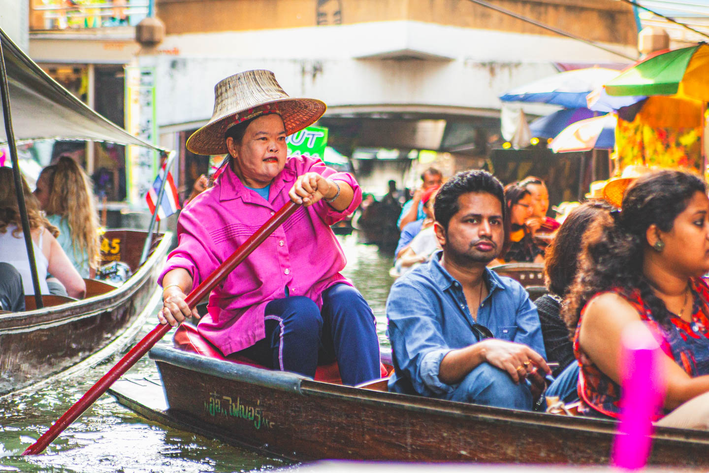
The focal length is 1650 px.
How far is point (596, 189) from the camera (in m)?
11.18
